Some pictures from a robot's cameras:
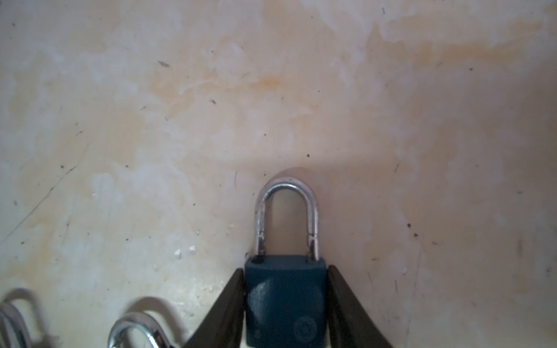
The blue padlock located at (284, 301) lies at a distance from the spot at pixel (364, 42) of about 11.9 centimetres.
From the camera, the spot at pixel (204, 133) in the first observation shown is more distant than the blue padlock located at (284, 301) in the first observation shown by 2.5 centimetres.
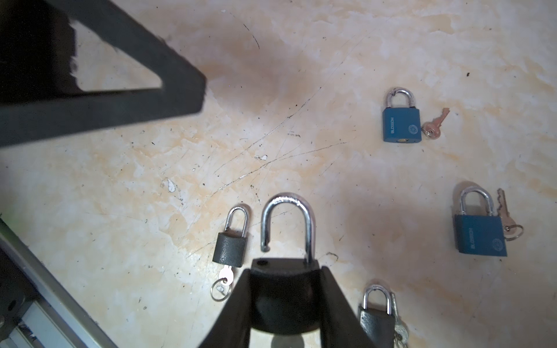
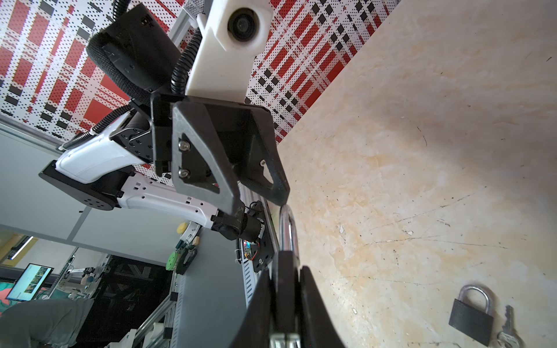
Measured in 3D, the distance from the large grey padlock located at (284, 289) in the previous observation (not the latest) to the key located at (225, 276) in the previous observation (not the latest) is 15.3 centimetres.
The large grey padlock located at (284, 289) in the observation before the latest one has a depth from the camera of 8.3 centimetres.
